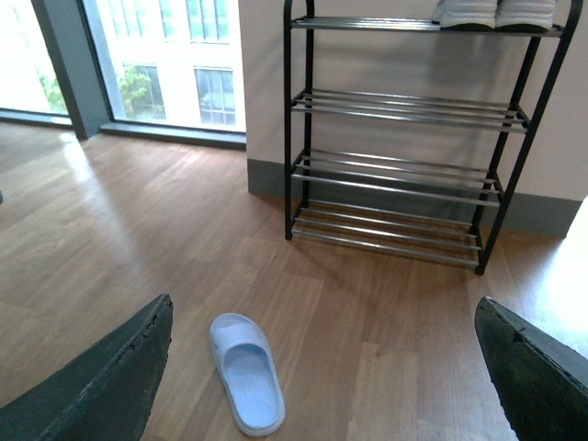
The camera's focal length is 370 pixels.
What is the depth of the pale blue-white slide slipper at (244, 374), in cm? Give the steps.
True span: about 9.5 cm
Edges: (222, 381), (274, 366)
Span in pixels = sqrt((274 - 222)^2 + (381 - 366)^2) = 54 px
Depth = focal length * true span / span in pixels = 370 * 9.5 / 54 = 65.1 cm
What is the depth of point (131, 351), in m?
0.077
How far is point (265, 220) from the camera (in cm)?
109.1
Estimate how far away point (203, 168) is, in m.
1.402
